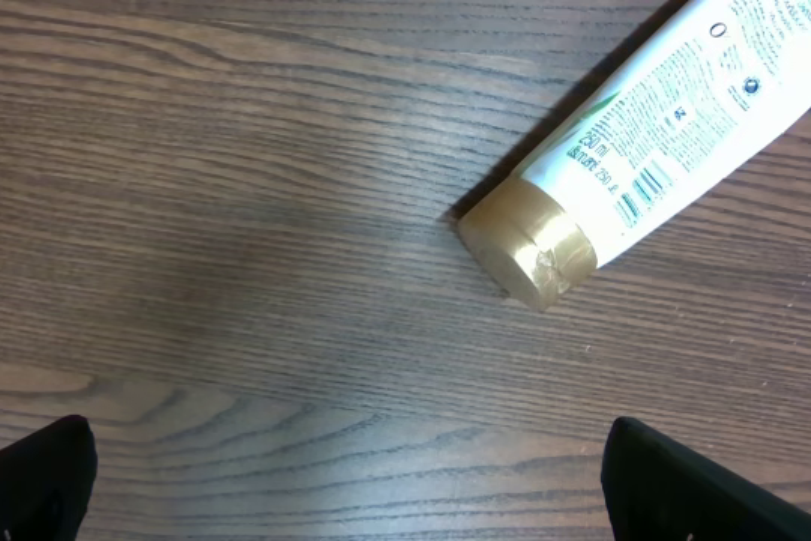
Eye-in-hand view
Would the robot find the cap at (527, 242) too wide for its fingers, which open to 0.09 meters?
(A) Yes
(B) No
(B)
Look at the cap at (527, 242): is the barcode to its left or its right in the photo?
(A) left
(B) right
(B)
